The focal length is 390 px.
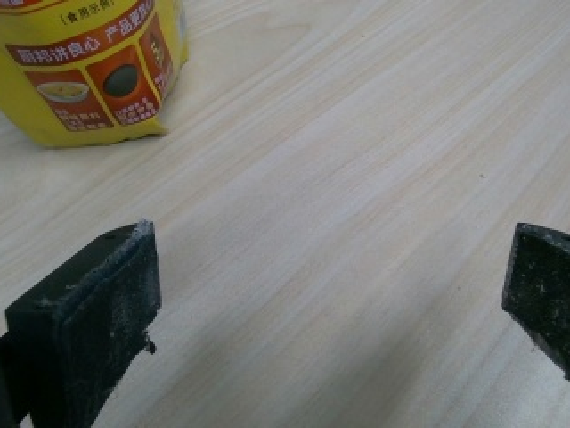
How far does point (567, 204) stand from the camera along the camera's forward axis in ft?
0.489

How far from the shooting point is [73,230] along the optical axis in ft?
0.451

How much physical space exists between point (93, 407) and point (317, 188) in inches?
4.07

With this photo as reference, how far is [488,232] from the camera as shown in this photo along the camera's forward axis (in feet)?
0.464

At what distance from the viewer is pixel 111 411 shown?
10.9 cm

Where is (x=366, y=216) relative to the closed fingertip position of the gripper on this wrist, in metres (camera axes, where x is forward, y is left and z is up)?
(0.031, -0.017, 0.006)

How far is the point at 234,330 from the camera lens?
0.121m

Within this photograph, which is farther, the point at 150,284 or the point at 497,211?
the point at 497,211

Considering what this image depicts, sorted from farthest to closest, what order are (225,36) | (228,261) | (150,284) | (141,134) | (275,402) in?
(225,36)
(141,134)
(228,261)
(275,402)
(150,284)

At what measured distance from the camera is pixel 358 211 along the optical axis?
0.475 feet

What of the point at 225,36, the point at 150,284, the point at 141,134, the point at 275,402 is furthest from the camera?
the point at 225,36

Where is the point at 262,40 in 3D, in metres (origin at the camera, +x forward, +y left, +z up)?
(0.194, 0.011, 0.087)

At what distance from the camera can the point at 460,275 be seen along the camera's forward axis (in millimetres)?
133

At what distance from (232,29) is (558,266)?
181mm

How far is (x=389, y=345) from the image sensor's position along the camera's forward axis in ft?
0.394

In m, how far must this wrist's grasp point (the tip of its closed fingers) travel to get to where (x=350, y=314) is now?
0.029

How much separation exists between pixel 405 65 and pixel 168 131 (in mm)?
117

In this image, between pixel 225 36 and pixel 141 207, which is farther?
pixel 225 36

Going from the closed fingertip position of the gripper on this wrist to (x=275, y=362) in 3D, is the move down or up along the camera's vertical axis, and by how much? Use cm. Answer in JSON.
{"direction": "down", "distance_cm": 3.8}

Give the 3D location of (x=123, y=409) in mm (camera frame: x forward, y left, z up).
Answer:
(110, 45, -55)

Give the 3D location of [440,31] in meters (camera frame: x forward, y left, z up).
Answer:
(0.203, -0.083, 0.098)

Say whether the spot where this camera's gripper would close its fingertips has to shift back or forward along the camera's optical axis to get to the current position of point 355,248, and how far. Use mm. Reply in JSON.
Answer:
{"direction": "forward", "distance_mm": 24}

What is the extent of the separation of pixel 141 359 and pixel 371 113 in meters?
0.131

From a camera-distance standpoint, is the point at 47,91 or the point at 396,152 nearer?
the point at 47,91

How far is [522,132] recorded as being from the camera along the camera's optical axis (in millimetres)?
168

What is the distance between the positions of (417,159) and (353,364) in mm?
87

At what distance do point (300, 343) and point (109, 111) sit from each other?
0.101 metres
